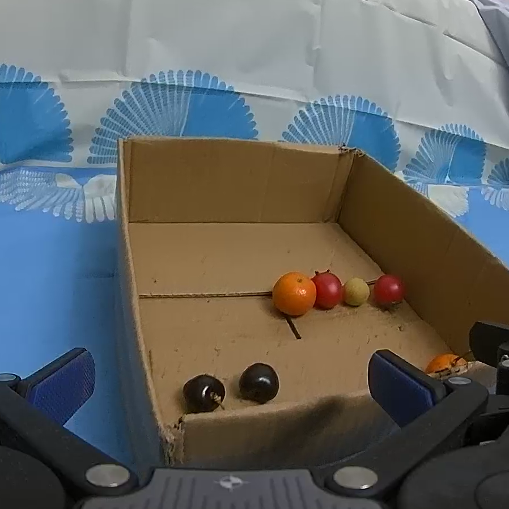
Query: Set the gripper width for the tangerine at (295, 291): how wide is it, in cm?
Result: 4.0
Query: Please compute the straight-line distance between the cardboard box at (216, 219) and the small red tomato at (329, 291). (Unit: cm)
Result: 17.4
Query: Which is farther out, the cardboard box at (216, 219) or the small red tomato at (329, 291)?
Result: cardboard box
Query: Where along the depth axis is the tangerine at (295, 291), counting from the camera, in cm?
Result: 36.7
